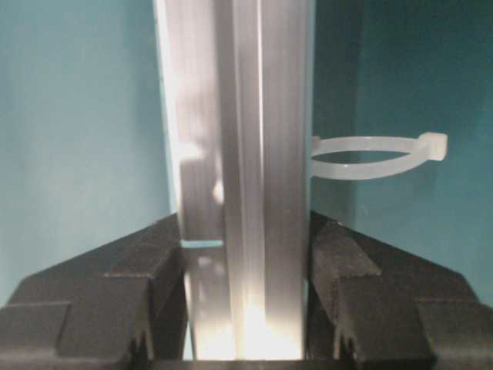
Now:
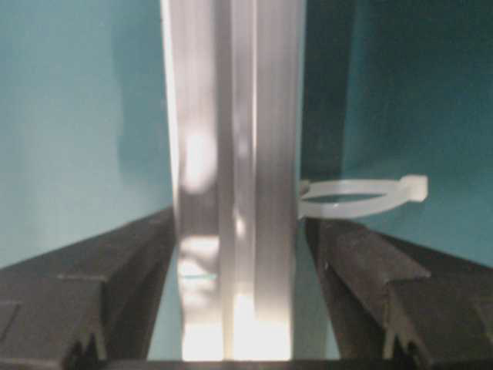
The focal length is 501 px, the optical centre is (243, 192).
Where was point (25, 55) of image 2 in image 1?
out of view
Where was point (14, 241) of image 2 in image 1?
[20, 175]
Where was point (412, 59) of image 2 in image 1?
out of view
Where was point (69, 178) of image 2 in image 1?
[72, 113]
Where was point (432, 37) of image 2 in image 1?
out of view
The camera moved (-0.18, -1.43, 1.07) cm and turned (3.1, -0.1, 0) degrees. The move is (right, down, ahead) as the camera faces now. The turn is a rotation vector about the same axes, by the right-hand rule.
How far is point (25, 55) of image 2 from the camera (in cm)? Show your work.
Match in image 1: out of view, so can't triangulate
Depth by eye ≈ 16.3 cm
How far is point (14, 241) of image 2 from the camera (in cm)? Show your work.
Match in image 1: (20, 175)
Lens distortion: small
With the camera's turn undone = (20, 175) rotated by (-3.1, 0.1, 0) degrees = (21, 202)
Disparity in y = 202 − 241 = -39 px
Pixels from centre = 202 − 192 = 10 px
Depth = (focal length × move down − pixels from centre × move ahead) ÷ disparity = (501 × (-1.43) − 10 × 1.07) ÷ (-39) = (-716.43 − 10.7) ÷ (-39) = -727.13 ÷ (-39) = 18.6 cm
